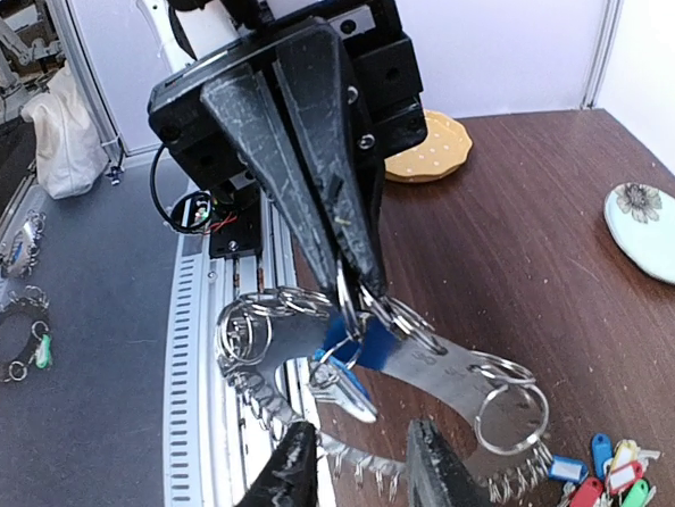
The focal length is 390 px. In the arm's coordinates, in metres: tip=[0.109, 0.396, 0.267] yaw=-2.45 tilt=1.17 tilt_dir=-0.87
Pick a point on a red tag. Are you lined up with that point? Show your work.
Red tag: at (619, 479)
Going straight down, the gripper lands at: (370, 501)
Error right in the image ≈ 0.233 m
Error up in the image ≈ -0.021 m (measured in the arm's xy plane; from this camera angle, the point appears above the landing spot)
Image right, in the arm's axes = (cos(yaw), sin(yaw)) = (cos(-2.45), sin(-2.45)) = (-0.770, -0.638)
Image up, in the arm's axes = (-sin(yaw), cos(yaw)) = (0.638, -0.770)
Move = error right * image right + error up * image up = 0.233 * (-0.770, -0.638) + (-0.021) * (0.638, -0.770) = (-0.193, -0.132) m
New position = tip + move = (0.109, 0.396) + (-0.193, -0.132) = (-0.084, 0.264) m
Distance to move = sqrt((-0.193)^2 + (-0.132)^2) = 0.234 m
Lined up (within 0.02 m)? 0.234 >= 0.02, so no
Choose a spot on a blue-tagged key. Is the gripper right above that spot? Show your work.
Blue-tagged key: at (602, 449)
Going straight down, the gripper lands at: (370, 501)
Error right in the image ≈ 0.225 m
Error up in the image ≈ 0.015 m
Image right, in the arm's axes = (cos(yaw), sin(yaw)) = (cos(-2.45), sin(-2.45)) = (-0.770, -0.638)
Image up, in the arm's axes = (-sin(yaw), cos(yaw)) = (0.638, -0.770)
Move = error right * image right + error up * image up = 0.225 * (-0.770, -0.638) + 0.015 * (0.638, -0.770) = (-0.164, -0.155) m
New position = tip + move = (0.109, 0.396) + (-0.164, -0.155) = (-0.055, 0.241) m
Distance to move = sqrt((-0.164)^2 + (-0.155)^2) = 0.226 m
Lined up (within 0.02 m)? 0.226 >= 0.02, so no
